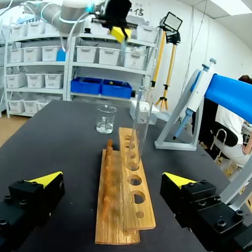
Distance of the rack at (123, 196) from the lens? [meters]
0.16 meters
does the test tube at (142, 126) sit closer to the lens than pixel (158, 47) does
yes
Which has the larger distance to the camera, pixel (113, 244) or pixel (50, 31)?
pixel (50, 31)
Where along the depth axis is pixel (63, 63), counting from the camera? [meters]
1.62 meters
